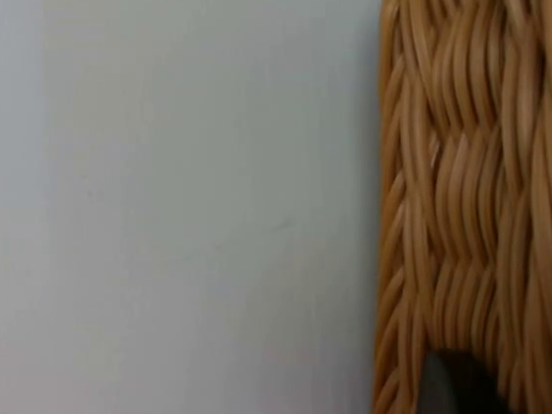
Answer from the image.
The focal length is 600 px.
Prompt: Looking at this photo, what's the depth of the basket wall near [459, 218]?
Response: Estimated at 0.128 m.

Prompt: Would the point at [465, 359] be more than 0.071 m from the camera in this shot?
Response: yes

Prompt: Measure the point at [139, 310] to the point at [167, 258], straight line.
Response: 0.014 m or so.

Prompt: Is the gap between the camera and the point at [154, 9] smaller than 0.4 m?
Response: yes

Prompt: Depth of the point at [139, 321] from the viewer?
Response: 0.141 m, roughly.

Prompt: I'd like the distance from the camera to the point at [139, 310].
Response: Maybe 0.141 m.

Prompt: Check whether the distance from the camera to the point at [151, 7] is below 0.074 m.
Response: no

